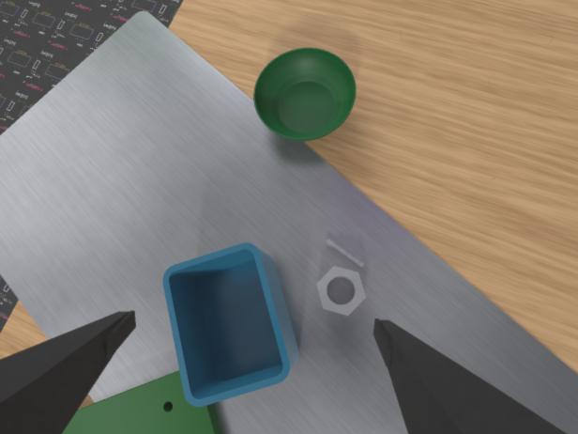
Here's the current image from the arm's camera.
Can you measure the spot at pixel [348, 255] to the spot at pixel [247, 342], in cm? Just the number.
10.2
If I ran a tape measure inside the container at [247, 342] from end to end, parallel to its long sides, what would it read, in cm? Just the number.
8.1
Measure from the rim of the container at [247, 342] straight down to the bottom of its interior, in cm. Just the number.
4.7
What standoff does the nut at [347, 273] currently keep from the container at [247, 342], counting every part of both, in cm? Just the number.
2.8
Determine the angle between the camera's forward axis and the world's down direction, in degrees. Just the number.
16
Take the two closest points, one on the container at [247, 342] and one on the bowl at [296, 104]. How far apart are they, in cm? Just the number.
9.0
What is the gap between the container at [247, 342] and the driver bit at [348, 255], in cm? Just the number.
4.4
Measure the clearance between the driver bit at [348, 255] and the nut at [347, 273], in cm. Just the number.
0.5
